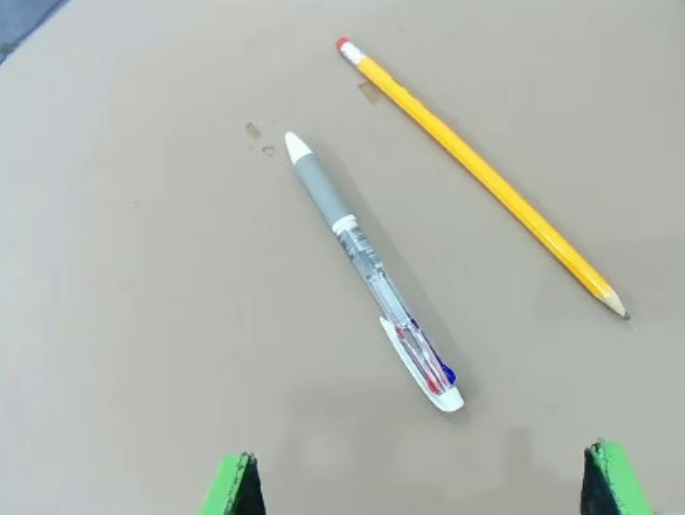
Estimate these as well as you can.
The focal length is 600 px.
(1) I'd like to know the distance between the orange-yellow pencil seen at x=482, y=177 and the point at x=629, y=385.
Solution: About 10.6 cm.
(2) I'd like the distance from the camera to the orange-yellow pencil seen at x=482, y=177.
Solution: About 24.4 cm.
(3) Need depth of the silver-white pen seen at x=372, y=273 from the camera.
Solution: About 24.7 cm.
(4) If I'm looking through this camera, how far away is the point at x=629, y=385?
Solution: About 21.8 cm.
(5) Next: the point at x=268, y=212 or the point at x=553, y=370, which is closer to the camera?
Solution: The point at x=553, y=370.
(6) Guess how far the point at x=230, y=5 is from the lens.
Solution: About 29.9 cm.
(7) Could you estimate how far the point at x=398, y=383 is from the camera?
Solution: About 24.2 cm.
